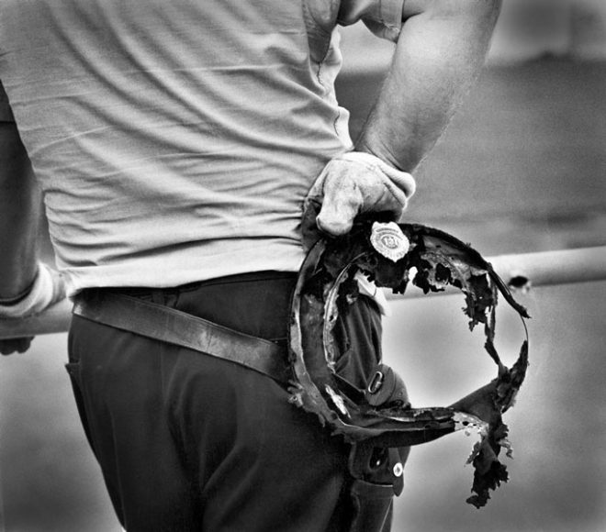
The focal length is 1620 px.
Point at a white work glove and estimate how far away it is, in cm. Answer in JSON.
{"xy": [353, 194], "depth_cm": 193.0}
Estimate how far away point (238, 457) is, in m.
1.945
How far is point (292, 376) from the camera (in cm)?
194.6
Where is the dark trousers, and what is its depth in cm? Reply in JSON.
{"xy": [213, 418], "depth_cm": 194.3}
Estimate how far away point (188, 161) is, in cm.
197.0
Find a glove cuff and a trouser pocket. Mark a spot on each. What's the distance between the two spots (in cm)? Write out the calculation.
Glove cuff: at (385, 170), depth ≈ 196.3 cm
Trouser pocket: at (79, 395), depth ≈ 212.7 cm
Offset in the image plane ≈ 48.5 cm
Depth offset = 212.7 - 196.3 = 16.4 cm
Total distance = sqrt(offset in the image plane^2 + depth offset^2) = sqrt(48.5^2 + 16.4^2) = 51.2 cm
